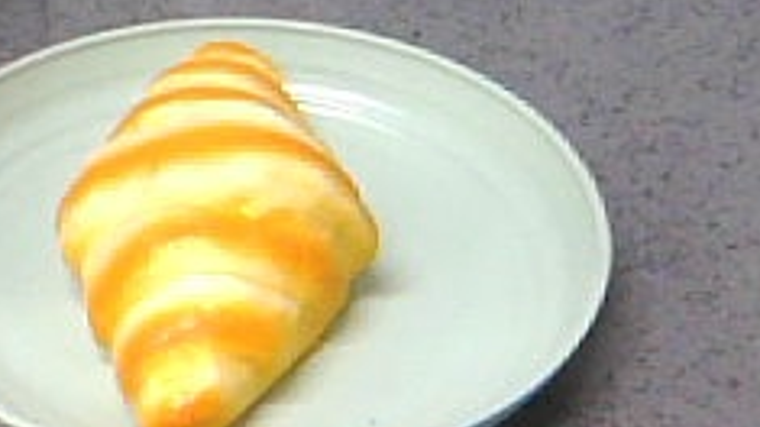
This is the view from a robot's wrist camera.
The distance between the lens and the bread @ (x=215, y=221) is 0.395 m.
The bread @ (x=215, y=221) is roughly 0.075 m across.
